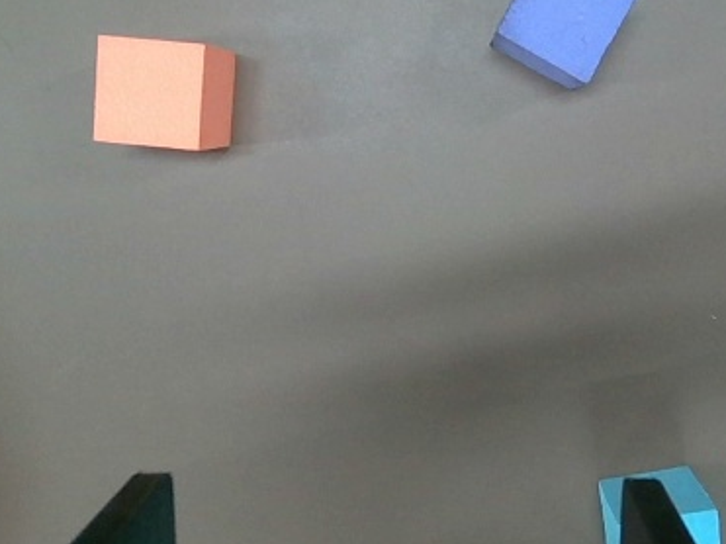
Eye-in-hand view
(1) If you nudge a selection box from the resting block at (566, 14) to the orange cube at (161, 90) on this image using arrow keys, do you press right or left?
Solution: left
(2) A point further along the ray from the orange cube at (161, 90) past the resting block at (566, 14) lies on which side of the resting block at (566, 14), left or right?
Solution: right
